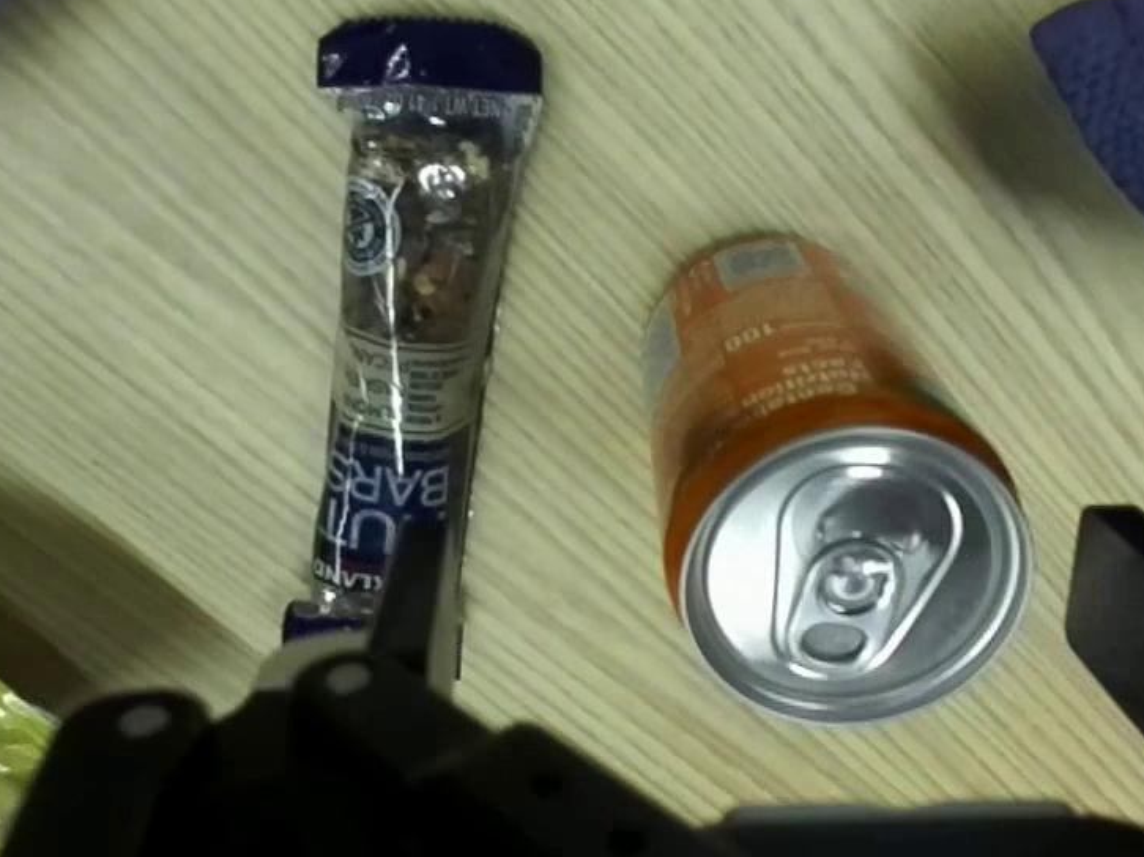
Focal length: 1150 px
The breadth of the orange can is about 5 cm.
